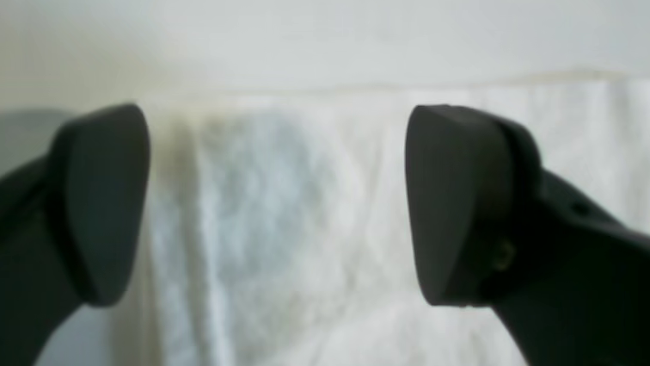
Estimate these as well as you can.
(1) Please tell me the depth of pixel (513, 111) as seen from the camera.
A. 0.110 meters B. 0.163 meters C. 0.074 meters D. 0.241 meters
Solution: B.
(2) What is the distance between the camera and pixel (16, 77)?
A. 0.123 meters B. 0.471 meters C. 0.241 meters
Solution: A.
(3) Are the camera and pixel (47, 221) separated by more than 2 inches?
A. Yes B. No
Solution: A.
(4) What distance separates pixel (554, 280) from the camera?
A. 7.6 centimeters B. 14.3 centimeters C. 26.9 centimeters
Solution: A.
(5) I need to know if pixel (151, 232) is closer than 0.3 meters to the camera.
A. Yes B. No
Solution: A.
